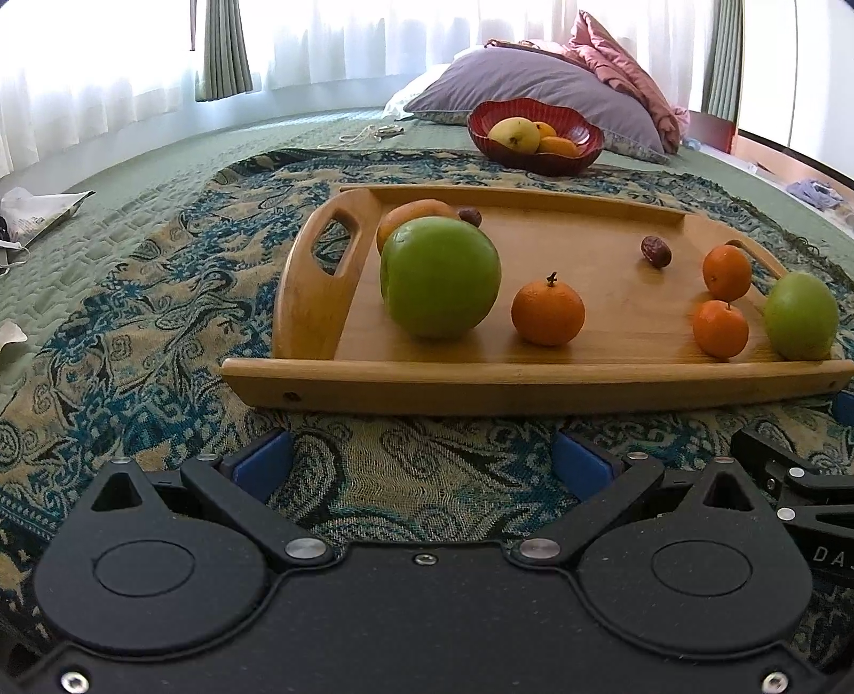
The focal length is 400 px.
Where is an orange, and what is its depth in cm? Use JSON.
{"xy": [547, 312], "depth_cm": 17.8}
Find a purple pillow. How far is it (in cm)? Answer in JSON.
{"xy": [493, 73], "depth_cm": 85.1}
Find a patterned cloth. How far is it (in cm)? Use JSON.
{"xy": [126, 379], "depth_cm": 17.3}
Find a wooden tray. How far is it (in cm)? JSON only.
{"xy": [535, 222], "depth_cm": 31.7}
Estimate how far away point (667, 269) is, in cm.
26.2
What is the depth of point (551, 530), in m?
0.06
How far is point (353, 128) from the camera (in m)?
0.91
